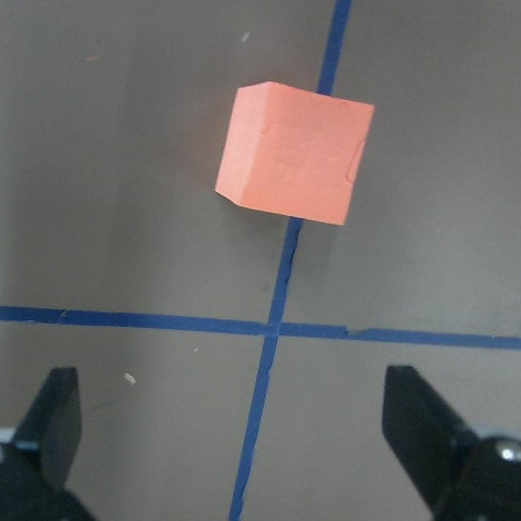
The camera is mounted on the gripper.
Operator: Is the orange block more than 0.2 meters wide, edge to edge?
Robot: no
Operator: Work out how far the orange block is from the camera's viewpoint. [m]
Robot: 0.259 meters
